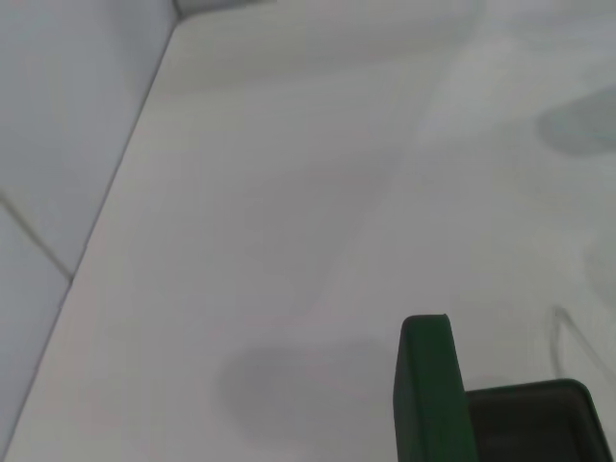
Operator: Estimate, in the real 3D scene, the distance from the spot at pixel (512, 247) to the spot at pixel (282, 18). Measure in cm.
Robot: 39.5 cm.
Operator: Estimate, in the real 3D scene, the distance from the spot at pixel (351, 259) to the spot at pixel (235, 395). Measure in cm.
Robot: 11.8 cm.
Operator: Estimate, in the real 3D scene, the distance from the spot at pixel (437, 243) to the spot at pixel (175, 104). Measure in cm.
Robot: 32.0 cm.
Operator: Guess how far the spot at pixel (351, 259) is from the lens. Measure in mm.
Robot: 401 mm.
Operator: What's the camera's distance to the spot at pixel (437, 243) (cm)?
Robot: 39.1 cm.
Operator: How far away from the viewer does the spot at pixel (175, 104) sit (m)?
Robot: 0.585 m.
